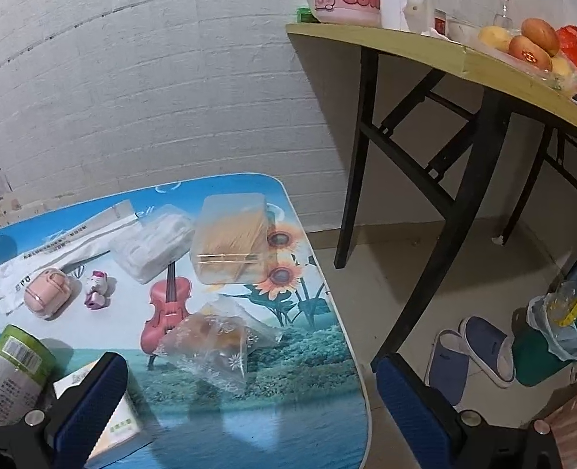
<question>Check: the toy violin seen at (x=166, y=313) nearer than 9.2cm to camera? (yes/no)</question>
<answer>No.</answer>
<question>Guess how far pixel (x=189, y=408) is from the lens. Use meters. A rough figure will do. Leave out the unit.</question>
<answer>0.15</answer>
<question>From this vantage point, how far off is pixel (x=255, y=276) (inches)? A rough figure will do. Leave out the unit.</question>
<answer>9</answer>
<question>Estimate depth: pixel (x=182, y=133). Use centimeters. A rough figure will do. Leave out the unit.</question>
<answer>72</answer>
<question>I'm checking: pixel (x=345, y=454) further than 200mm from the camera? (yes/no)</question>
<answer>No.</answer>
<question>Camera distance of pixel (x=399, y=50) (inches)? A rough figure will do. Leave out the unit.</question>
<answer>9</answer>
